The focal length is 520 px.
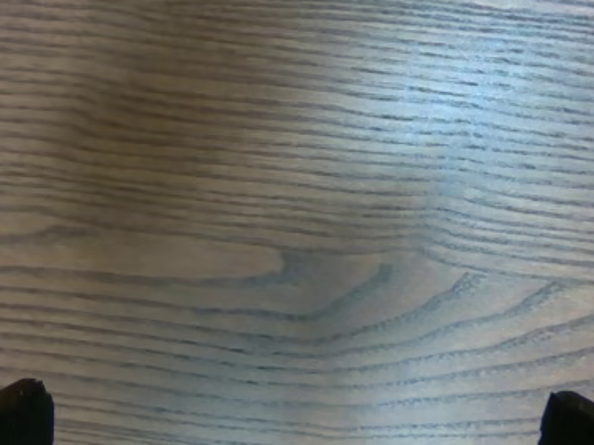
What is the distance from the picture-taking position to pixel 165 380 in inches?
7.94

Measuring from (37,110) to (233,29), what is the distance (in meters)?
0.075

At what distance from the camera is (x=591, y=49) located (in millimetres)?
167

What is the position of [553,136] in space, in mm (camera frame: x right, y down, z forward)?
(87, -29, 174)

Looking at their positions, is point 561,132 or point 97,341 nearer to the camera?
point 561,132

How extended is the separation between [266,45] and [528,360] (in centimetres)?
14.9

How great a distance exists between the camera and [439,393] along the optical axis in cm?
19.7

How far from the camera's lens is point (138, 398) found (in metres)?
0.204

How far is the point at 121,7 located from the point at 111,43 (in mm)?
12

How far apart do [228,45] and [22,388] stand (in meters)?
0.125

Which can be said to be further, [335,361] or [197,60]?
[335,361]

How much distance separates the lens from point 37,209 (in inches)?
7.42

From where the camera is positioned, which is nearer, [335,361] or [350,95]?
[350,95]

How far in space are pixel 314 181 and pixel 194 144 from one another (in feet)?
0.144

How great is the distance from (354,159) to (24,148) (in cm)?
11.7

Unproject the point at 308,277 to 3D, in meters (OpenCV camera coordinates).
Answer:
(0.004, 0.020, 0.190)

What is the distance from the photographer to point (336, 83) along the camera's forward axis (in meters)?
0.174

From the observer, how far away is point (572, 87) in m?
0.170

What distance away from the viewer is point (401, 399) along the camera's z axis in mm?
199

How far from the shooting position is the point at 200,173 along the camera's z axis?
183mm

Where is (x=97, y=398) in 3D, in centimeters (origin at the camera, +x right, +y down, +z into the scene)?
(-8.0, 7.1, 20.5)
